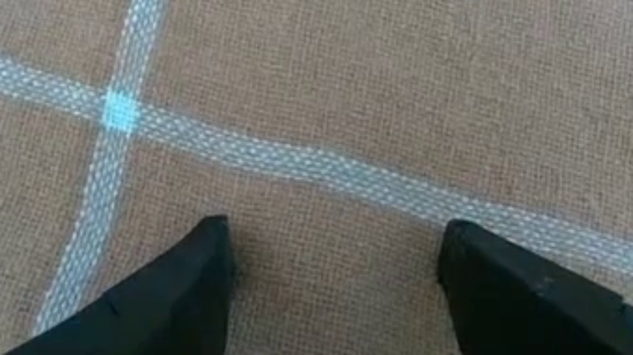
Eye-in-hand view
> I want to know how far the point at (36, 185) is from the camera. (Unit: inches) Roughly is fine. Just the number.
4
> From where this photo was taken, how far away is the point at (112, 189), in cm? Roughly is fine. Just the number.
11
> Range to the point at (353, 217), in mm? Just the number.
113
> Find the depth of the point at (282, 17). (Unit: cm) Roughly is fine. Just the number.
11
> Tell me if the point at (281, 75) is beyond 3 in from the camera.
yes
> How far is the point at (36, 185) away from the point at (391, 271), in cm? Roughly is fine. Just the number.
7
